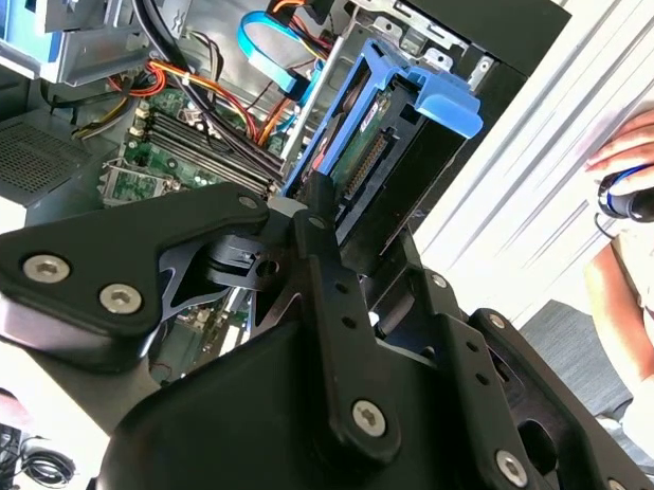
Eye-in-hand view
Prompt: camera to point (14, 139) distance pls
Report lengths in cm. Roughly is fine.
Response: Around 37cm

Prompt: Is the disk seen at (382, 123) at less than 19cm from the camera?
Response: Yep

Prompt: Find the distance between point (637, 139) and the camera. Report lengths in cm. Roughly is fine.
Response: Around 39cm

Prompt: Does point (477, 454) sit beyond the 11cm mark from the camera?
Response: Nope

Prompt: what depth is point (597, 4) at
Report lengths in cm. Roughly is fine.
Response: Around 37cm

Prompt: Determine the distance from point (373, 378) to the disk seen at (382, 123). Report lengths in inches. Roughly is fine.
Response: Around 3in

